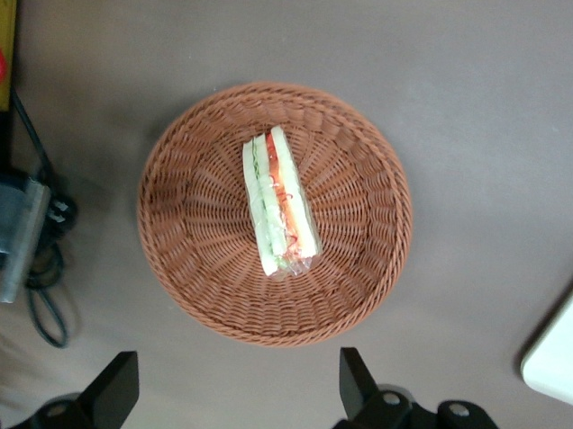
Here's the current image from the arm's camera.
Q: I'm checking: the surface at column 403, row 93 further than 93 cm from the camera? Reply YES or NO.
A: NO
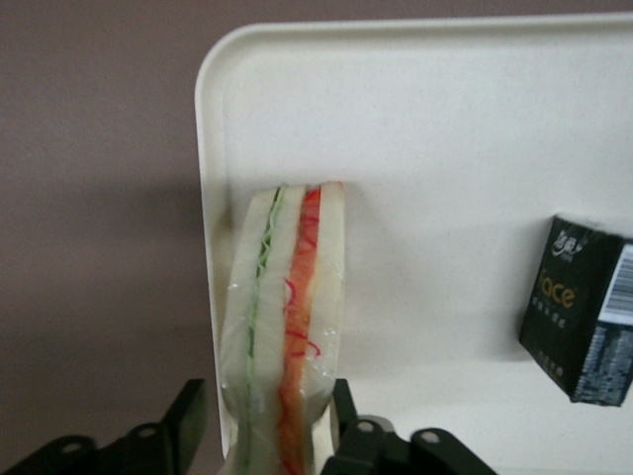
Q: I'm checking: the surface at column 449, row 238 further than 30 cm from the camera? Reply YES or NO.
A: NO
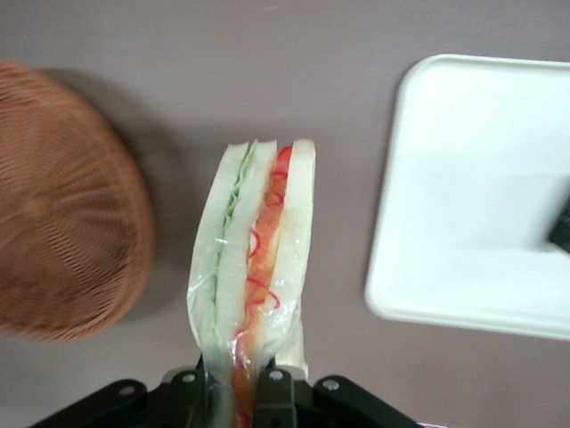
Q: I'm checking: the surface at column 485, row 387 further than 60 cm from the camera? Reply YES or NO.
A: NO
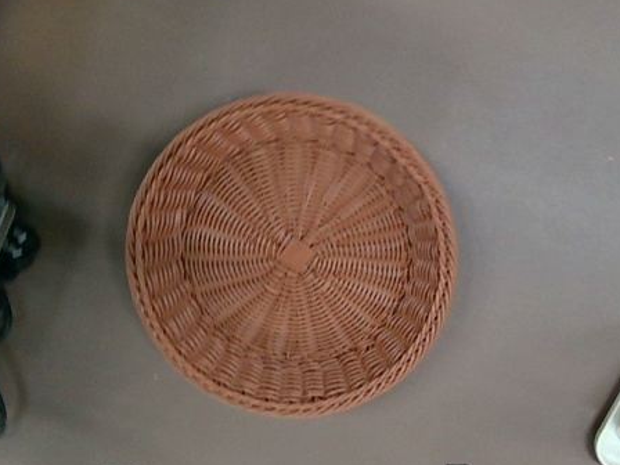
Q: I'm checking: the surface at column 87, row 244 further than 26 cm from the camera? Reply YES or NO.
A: YES
